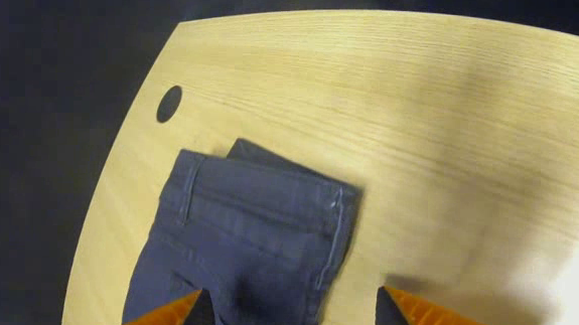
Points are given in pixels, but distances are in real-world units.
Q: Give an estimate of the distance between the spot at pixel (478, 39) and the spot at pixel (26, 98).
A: 53.5 centimeters
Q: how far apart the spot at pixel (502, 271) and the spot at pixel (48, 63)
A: 55.8 centimeters
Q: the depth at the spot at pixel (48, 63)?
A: 35.6 centimeters
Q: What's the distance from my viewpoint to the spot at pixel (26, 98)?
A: 34.6 centimeters
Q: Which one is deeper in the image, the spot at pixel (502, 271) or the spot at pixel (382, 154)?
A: the spot at pixel (382, 154)
